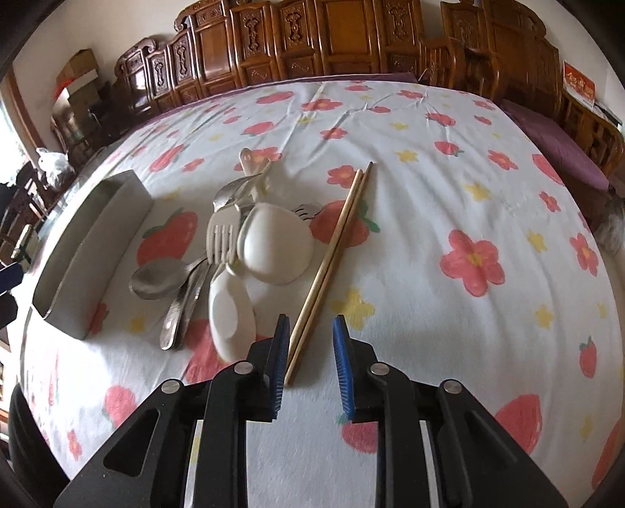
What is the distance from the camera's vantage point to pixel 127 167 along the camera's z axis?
0.375m

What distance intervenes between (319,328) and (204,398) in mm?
84

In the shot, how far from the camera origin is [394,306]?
0.139m

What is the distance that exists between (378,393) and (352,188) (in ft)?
0.550

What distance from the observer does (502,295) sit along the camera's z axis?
12.7 cm

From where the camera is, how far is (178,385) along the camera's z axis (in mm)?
64

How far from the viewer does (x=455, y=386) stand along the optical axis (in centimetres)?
6.3

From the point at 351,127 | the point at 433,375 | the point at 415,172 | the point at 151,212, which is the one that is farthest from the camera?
the point at 351,127

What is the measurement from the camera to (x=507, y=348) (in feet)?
0.353

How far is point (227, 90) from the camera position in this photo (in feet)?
3.290

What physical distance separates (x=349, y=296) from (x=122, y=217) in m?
0.250

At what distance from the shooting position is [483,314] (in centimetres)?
12.4

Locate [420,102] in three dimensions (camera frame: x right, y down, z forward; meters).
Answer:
(0.191, -0.280, 0.317)

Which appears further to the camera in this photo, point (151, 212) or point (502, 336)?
point (151, 212)

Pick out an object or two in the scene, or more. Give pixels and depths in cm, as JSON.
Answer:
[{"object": "tablecloth", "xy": [449, 195], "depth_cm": 18.4}, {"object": "white fork", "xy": [222, 234], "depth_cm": 16.1}]

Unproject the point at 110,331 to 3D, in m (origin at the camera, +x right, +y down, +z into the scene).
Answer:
(-0.185, 0.063, 0.158)

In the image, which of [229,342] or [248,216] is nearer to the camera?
[229,342]

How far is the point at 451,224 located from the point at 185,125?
54.3 cm
